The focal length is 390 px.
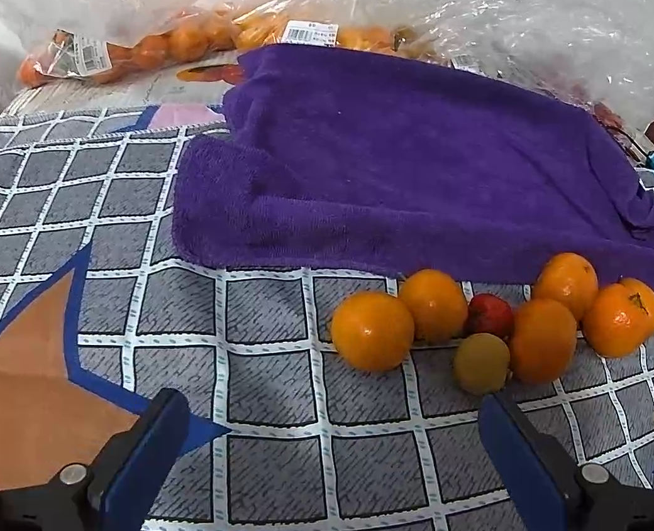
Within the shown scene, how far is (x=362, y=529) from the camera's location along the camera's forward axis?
0.383 ft

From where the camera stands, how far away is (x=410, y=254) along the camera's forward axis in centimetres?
18.3

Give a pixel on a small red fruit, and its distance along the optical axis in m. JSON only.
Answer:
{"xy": [490, 315], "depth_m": 0.168}

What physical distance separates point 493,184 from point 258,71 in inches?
7.50

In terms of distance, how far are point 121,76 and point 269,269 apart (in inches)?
10.92

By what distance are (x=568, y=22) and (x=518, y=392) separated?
0.351 m

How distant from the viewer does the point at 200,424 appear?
133 mm

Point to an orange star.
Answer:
[8,398]

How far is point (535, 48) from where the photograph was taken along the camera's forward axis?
30.1cm

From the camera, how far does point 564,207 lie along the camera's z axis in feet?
0.847

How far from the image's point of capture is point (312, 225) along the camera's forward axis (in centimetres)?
16.8

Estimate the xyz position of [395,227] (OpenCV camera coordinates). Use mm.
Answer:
(31, -17, 174)

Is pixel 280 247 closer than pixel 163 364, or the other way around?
pixel 163 364

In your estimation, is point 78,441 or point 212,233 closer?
point 78,441

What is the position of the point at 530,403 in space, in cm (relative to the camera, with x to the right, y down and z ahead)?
(9.9, 6.6, 16.1)

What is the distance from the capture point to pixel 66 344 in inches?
5.71

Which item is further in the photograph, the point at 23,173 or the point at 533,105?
the point at 533,105

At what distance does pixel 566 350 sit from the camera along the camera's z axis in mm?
148

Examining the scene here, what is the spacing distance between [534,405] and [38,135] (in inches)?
15.08
